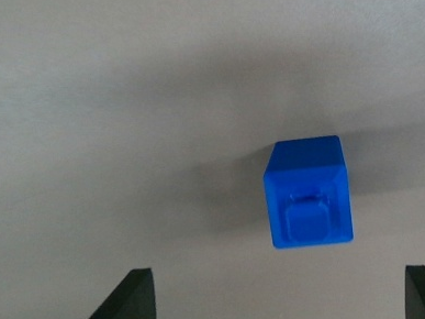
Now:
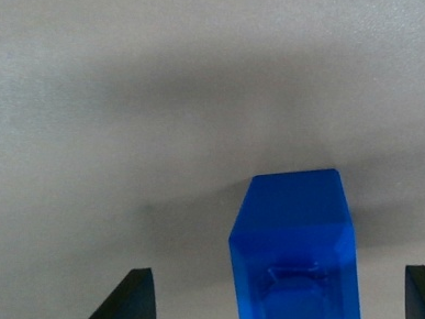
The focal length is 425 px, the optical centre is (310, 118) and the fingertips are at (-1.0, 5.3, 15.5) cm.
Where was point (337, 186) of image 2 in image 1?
[337, 145]
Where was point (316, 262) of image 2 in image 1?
[322, 190]
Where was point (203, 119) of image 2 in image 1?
[238, 100]
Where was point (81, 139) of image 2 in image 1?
[149, 117]
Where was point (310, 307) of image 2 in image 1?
[317, 216]
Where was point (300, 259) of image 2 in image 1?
[311, 190]
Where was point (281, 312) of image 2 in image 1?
[298, 219]
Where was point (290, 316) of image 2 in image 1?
[305, 222]
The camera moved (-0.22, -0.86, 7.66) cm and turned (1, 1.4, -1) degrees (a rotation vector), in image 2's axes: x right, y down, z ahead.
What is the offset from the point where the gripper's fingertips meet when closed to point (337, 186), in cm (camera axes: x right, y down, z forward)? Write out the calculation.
Match in image 1: (337, 145)
Lens distortion: small
With the camera's turn undone = (337, 145) rotated by (-1, -1.4, 1) degrees = (326, 153)
Disparity in y = 153 − 186 = -33 px
Pixels from centre = 153 − 118 = 35 px
Depth = (focal length × move down − pixels from centre × move ahead) ÷ disparity = (425 × (-0.86) − 35 × 7.66) ÷ (-33) = (-365.5 − 268.1) ÷ (-33) = -633.6 ÷ (-33) = 19.2 cm
Right of the camera = (x − centre x) × depth ÷ focal length = (337 − 310) × 19.2 ÷ 425 = 1.2 cm
Down from the camera = (y − centre y) × depth ÷ focal length = (186 − 118) × 19.2 ÷ 425 = 3.1 cm
From the fingertips = (right, down, depth) − fingertips = (1.2, 3.1, 19.2) − (-1.0, 5.3, 15.5) = (2.2, -2.2, 3.7) cm
Is that point where the fingertips would close? no
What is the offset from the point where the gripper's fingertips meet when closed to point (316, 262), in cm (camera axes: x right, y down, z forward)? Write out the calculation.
Match in image 1: (322, 190)
Lens distortion: small
With the camera's turn undone = (322, 190) rotated by (-1, -1.4, 1) degrees = (310, 198)
Disparity in y = 198 − 262 = -64 px
Pixels from centre = 198 − 118 = 80 px
Depth = (focal length × move down − pixels from centre × move ahead) ÷ disparity = (425 × (-0.86) − 80 × 7.66) ÷ (-64) = (-365.5 − 612.8) ÷ (-64) = -978.3 ÷ (-64) = 15.3 cm
Right of the camera = (x − centre x) × depth ÷ focal length = (316 − 310) × 15.3 ÷ 425 = 0.2 cm
Down from the camera = (y − centre y) × depth ÷ focal length = (262 − 118) × 15.3 ÷ 425 = 5.2 cm
From the fingertips = (right, down, depth) − fingertips = (0.2, 5.2, 15.3) − (-1.0, 5.3, 15.5) = (1.2, -0.1, -0.2) cm
Is that point where the fingertips would close? yes
